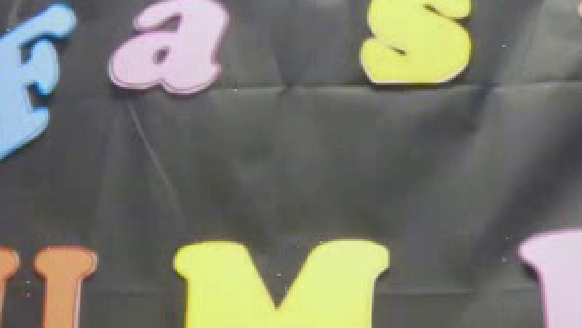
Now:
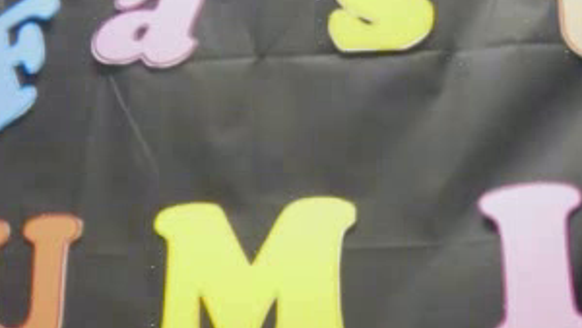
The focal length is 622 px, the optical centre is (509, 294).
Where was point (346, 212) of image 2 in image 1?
[378, 255]
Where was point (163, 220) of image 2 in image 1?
[184, 257]
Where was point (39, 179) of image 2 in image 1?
[52, 208]
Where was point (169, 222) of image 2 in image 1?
[190, 259]
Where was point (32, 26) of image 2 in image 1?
[45, 43]
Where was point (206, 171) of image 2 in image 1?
[230, 207]
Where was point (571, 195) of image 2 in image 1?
out of view
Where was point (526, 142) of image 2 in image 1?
[567, 185]
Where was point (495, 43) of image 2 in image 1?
[535, 79]
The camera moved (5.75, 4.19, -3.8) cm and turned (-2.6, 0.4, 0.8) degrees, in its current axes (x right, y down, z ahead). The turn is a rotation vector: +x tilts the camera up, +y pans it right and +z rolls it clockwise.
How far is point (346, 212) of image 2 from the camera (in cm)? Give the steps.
In image 1: (378, 255)
Lens distortion: too large to triangulate
Depth: about 99.7 cm
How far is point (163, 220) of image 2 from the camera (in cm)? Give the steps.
In image 1: (184, 257)
Lens distortion: too large to triangulate
Depth: about 95.3 cm
